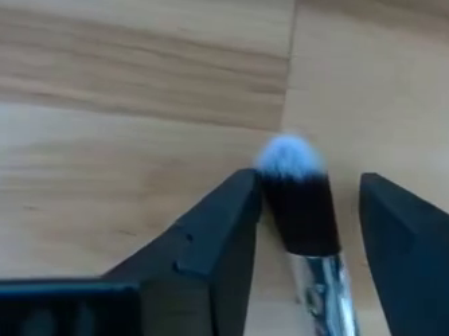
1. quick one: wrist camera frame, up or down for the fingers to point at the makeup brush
up
